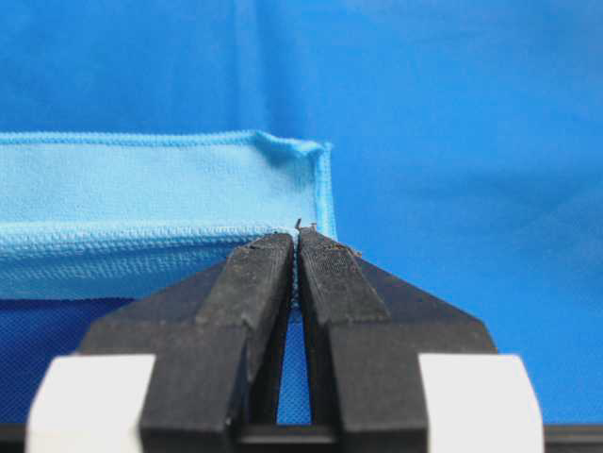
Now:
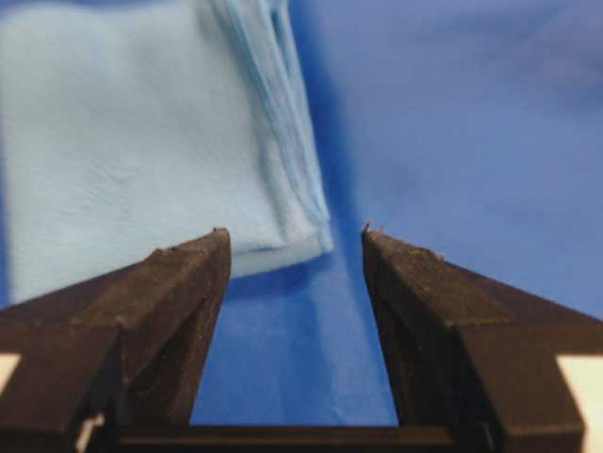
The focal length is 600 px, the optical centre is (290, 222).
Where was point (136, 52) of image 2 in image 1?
[52, 166]
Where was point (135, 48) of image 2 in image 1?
[52, 161]
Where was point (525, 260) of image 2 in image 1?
out of view
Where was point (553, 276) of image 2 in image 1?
out of view
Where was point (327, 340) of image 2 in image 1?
out of view
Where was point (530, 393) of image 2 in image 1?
on the gripper
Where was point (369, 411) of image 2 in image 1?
out of view
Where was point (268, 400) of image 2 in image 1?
out of view
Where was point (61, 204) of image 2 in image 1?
out of view
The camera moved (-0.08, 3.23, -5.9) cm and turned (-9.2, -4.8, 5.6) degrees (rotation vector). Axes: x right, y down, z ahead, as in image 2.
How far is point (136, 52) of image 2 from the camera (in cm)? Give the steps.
In image 1: (52, 166)
Lens distortion: small
Without the rotation = (52, 166) rotated by (9.2, 4.8, -5.6) degrees = (94, 91)
Disparity in x = 94 − 136 = -42 px
Pixels from centre = 94 − 290 = -196 px
Depth = (focal length × move right − pixels from centre × move ahead) ÷ disparity = (600 × (-0.08) − (-196) × (-5.9)) ÷ (-42) = (-48 − 1156.4) ÷ (-42) = -1204.4 ÷ (-42) = 28.7 cm
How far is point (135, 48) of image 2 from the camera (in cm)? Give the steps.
In image 1: (52, 161)
Lens distortion: small
Without the rotation = (52, 161) rotated by (9.2, 4.8, -5.6) degrees = (94, 86)
Disparity in x = 94 − 135 = -41 px
Pixels from centre = 94 − 290 = -196 px
Depth = (focal length × move right − pixels from centre × move ahead) ÷ disparity = (600 × (-0.08) − (-196) × (-5.9)) ÷ (-41) = (-48 − 1156.4) ÷ (-41) = -1204.4 ÷ (-41) = 29.4 cm
